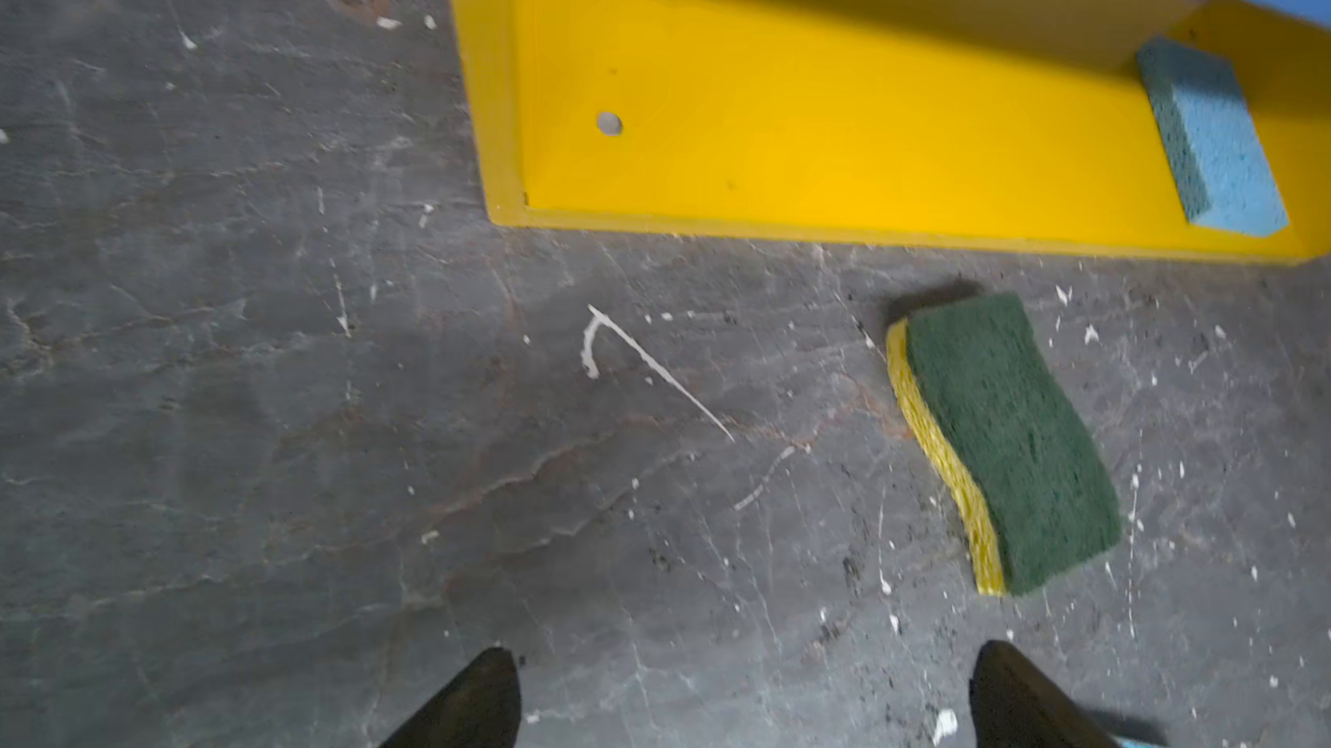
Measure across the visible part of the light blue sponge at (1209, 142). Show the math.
Actual size ≈ 12.5 cm
Edge pixels: (1173, 42), (1243, 233)
Size in pixels = √((1243 - 1173)² + (233 - 42)²) = 203 px
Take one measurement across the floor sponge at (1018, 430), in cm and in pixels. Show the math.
Actual size ≈ 6.6 cm
Edge pixels: (936, 466), (1072, 408)
Size in pixels = √((1072 - 936)² + (466 - 408)²) = 148 px
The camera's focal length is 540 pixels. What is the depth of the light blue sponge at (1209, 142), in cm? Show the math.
Depth = focal length × actual size / size in pixels = 540 × 12.5 / 203 = 33.3 cm
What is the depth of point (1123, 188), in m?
0.308
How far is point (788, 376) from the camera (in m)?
0.219
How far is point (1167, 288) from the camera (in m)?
0.317
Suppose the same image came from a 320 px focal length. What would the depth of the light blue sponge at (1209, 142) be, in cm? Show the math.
Depth = focal length × actual size / size in pixels = 320 × 12.5 / 203 = 19.7 cm
